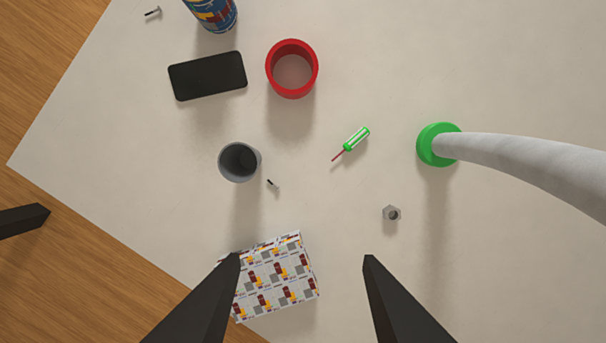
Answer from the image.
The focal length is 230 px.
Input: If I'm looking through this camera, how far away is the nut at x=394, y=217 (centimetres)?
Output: Looks like 48.7 cm.
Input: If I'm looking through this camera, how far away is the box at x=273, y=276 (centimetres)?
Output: Looks like 45.0 cm.
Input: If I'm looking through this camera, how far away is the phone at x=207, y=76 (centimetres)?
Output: Looks like 44.6 cm.
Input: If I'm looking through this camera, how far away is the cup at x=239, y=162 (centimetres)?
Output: Looks like 46.4 cm.
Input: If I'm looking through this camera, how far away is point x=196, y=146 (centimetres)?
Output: Looks like 46.9 cm.
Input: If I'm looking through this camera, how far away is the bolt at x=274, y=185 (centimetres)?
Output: Looks like 47.4 cm.
